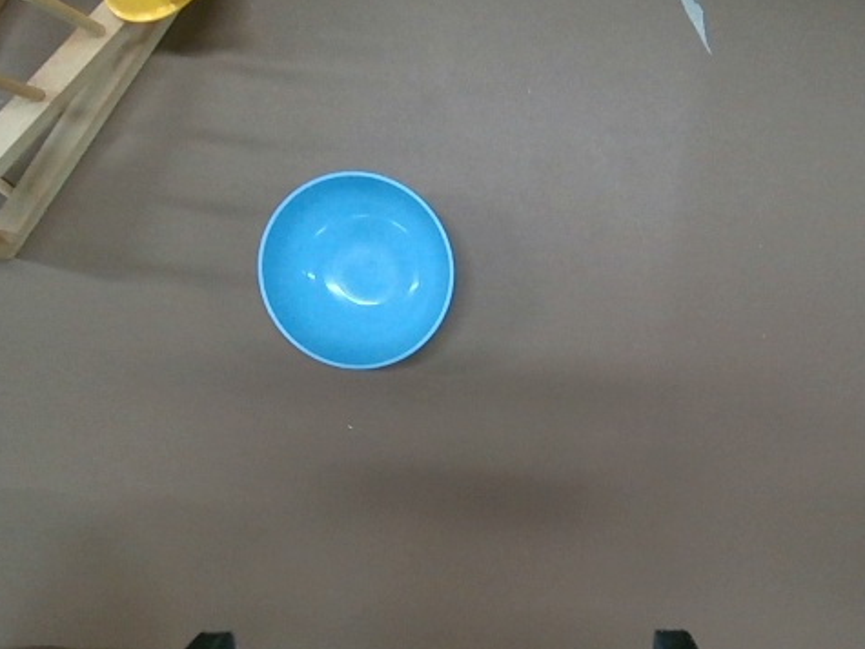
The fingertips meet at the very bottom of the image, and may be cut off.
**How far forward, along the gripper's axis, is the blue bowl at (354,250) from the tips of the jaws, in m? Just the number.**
0.365

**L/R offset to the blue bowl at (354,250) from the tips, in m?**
0.091 left

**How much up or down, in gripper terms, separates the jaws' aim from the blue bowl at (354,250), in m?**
0.124 up

